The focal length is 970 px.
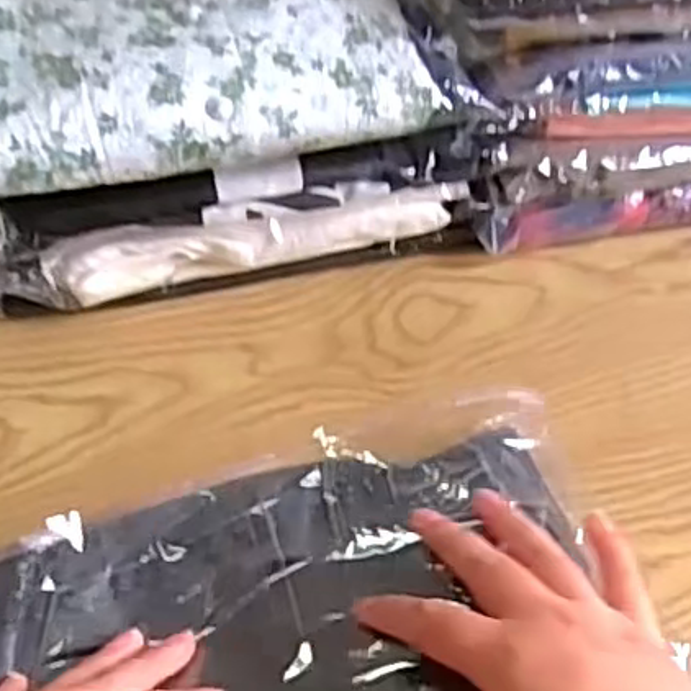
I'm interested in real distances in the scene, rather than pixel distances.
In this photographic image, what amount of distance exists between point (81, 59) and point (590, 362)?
0.296 m

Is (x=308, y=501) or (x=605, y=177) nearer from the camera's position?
(x=308, y=501)

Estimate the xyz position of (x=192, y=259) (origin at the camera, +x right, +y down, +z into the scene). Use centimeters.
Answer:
(-8.2, -4.6, 54.8)

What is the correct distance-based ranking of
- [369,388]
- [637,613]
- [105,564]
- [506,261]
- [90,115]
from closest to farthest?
[637,613], [105,564], [90,115], [369,388], [506,261]

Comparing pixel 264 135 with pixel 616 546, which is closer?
pixel 616 546

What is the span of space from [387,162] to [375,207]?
0.112 feet

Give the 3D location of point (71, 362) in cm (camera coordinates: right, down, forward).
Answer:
(-14.1, 1.0, 53.1)

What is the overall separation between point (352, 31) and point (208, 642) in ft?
0.988

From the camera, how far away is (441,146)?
540 mm

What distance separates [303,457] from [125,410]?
0.122m

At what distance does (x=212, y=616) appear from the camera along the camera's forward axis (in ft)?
1.314

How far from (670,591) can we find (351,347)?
212 mm

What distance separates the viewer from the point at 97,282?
53.3 cm

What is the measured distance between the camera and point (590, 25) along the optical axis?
1.650ft

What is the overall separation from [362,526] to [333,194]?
0.197 m

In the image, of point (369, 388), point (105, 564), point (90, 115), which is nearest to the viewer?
point (105, 564)

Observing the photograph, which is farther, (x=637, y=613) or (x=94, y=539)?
(x=94, y=539)

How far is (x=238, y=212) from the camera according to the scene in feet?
1.717

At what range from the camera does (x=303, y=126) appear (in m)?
0.479

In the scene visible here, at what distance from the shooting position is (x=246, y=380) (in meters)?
0.521

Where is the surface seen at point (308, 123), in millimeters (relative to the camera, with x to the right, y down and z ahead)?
(-16, -106, 479)

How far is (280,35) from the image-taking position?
0.491 metres

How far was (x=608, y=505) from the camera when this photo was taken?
0.456 metres
